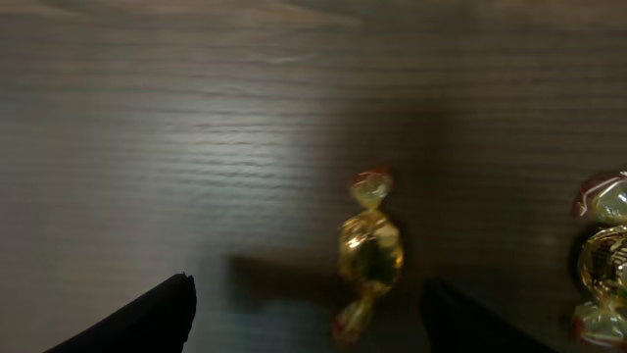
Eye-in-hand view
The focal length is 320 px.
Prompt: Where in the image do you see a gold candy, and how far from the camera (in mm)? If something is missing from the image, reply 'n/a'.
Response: (369, 249), 108 mm

